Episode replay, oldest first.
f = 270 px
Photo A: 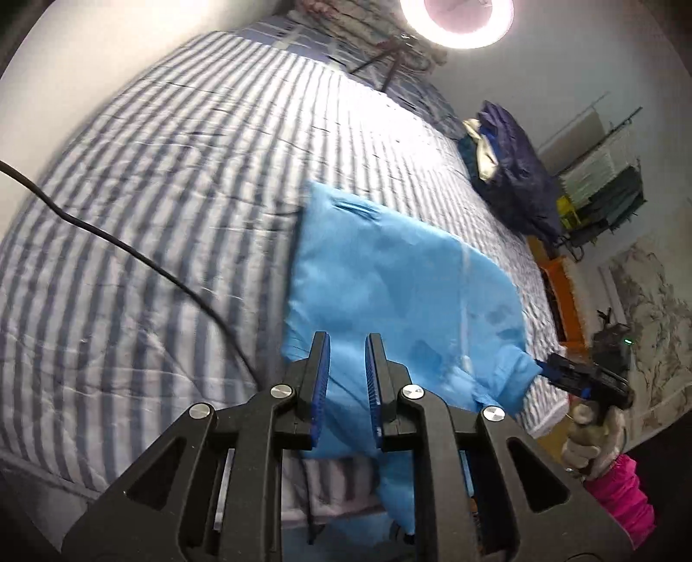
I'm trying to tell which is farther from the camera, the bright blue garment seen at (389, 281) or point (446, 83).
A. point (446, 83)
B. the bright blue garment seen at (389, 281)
A. point (446, 83)

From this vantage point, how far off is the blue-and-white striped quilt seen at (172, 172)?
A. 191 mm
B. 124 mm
A. 191 mm

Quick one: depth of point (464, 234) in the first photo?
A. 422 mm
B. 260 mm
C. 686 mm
A. 422 mm

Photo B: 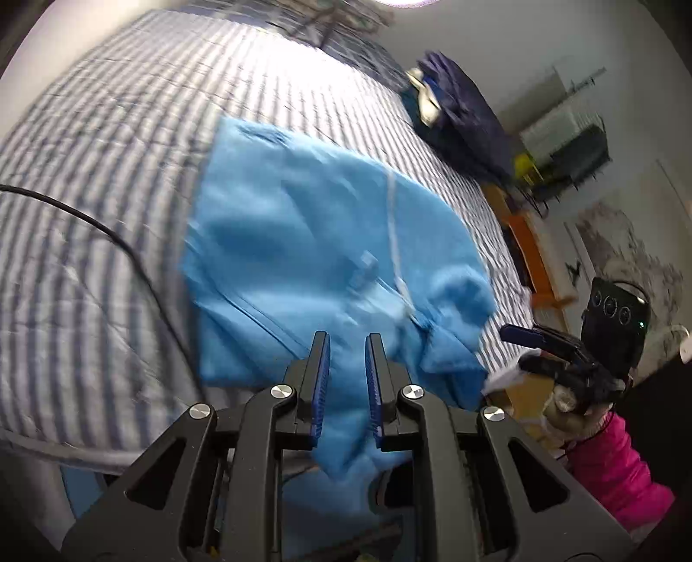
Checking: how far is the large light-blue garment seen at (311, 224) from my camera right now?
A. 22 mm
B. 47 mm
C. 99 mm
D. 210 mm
D. 210 mm

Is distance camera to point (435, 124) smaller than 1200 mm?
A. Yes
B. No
A. Yes

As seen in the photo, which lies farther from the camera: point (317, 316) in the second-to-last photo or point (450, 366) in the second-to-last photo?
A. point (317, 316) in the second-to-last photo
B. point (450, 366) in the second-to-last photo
B. point (450, 366) in the second-to-last photo

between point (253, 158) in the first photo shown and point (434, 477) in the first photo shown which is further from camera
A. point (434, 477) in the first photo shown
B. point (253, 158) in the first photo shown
B. point (253, 158) in the first photo shown

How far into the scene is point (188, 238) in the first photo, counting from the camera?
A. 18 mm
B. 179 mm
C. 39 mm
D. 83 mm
B. 179 mm

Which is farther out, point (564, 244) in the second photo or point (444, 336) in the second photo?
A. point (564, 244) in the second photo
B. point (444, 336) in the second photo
A. point (564, 244) in the second photo

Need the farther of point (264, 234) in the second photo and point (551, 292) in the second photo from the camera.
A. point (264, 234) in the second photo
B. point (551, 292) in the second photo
B. point (551, 292) in the second photo

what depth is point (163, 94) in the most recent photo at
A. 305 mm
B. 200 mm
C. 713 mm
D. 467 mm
B. 200 mm

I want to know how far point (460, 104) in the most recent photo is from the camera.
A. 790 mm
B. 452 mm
B. 452 mm

